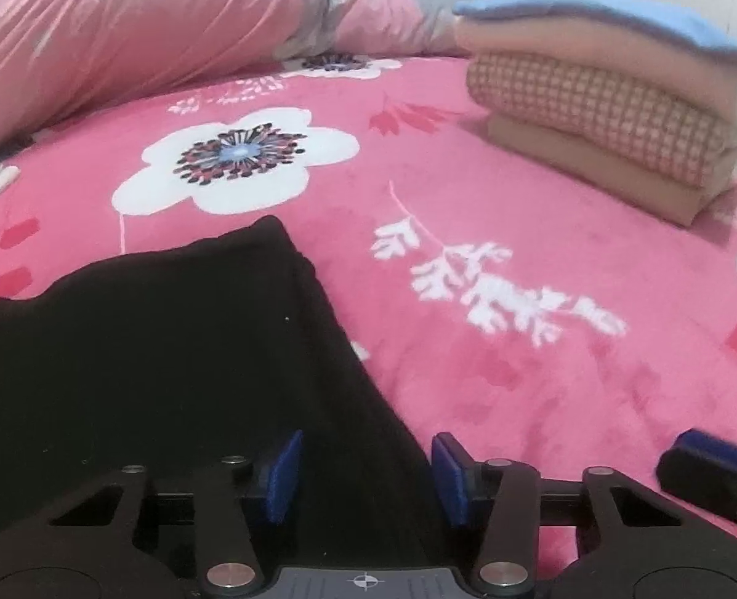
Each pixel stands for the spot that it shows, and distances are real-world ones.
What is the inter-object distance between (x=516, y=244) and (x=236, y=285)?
181 millimetres

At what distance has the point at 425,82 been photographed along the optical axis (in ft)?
2.209

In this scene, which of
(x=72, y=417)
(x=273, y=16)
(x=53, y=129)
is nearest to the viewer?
(x=72, y=417)

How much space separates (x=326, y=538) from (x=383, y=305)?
13.4 centimetres

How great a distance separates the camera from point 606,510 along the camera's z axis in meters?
0.076

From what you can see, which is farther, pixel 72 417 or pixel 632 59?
pixel 632 59

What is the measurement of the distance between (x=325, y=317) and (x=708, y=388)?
0.670 ft

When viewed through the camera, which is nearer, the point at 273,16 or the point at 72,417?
the point at 72,417

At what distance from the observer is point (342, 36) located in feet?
2.483

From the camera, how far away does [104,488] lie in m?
0.082

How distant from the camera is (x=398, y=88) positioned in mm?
635

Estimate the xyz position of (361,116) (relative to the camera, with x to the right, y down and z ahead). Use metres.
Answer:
(-0.008, -0.219, 0.524)

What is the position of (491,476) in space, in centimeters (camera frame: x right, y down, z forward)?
(2.9, 4.1, 10.0)

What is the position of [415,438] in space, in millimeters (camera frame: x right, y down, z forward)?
(19, 55, 179)

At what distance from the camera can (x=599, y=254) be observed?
0.294 meters

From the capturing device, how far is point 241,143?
1.507 ft

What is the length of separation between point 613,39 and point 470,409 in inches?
13.34

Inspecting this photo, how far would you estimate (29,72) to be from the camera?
435 mm

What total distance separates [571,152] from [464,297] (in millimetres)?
271

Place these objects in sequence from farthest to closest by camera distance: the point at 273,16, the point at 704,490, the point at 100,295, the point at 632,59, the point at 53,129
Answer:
the point at 273,16 > the point at 53,129 > the point at 632,59 > the point at 100,295 > the point at 704,490

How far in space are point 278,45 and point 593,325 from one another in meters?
0.693

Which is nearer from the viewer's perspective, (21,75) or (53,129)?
(21,75)

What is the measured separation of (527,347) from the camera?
21.8 cm
